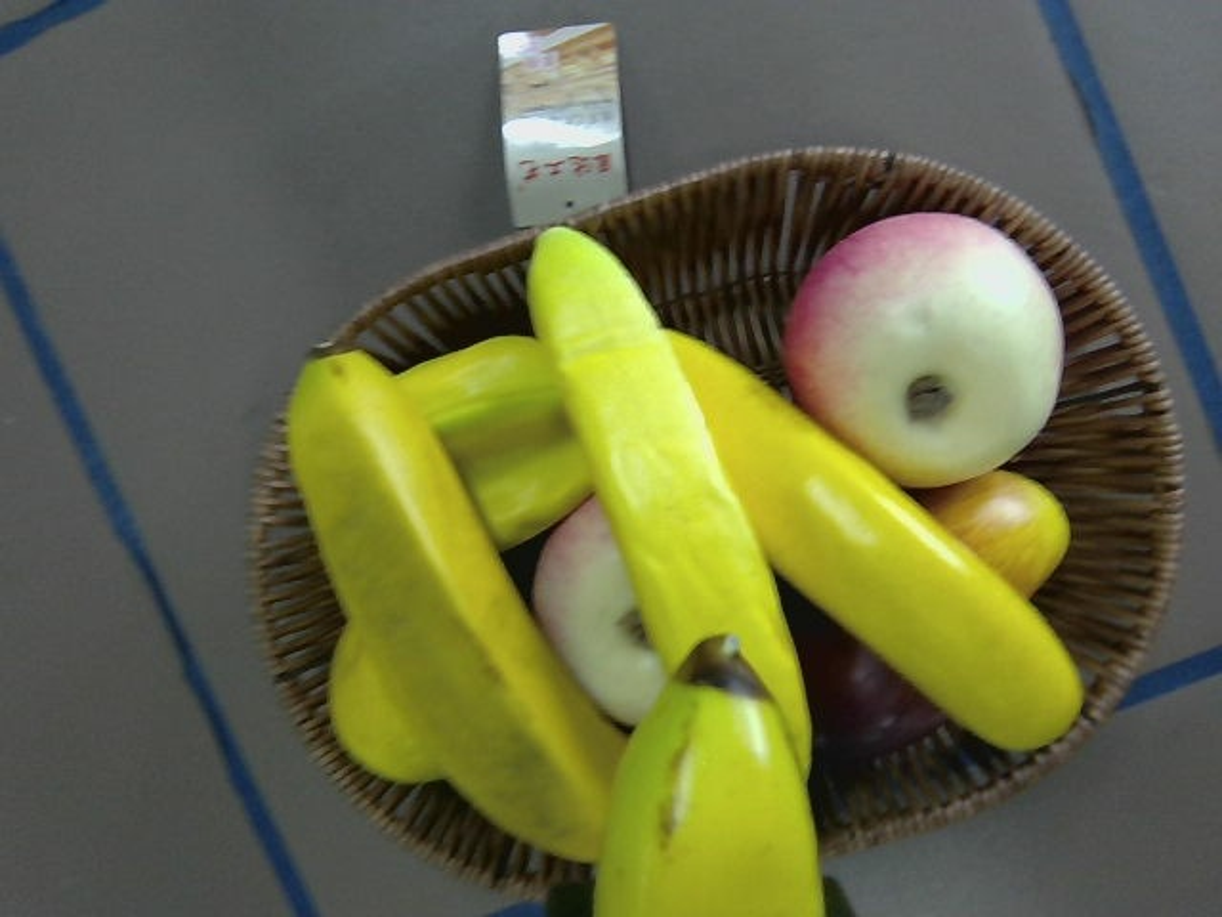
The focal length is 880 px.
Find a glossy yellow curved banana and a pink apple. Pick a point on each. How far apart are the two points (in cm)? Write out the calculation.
Glossy yellow curved banana: pixel (697, 568), depth ≈ 21.9 cm
Pink apple: pixel (923, 352), depth ≈ 23.9 cm
Gap in the image plane ≈ 8.4 cm
Depth gap = 23.9 - 21.9 = 2.0 cm
Distance = √(gap in the image plane² + depth gap²) = √(8.4² + 2.0²) = 8.6 cm
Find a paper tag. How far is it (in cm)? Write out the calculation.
Position in the image: (562, 123)
Edge pixels: (503, 129), (621, 120)
Size in the image = √((621 - 503)² + (129 - 120)²) = 118 px
Real size ≈ 4.3 cm
Distance = focal length · real size / size in the image = 880 · 4.3 / 118 = 32.1 cm
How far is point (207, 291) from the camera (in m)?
0.34
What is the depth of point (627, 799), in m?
0.13
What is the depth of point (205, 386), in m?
0.35
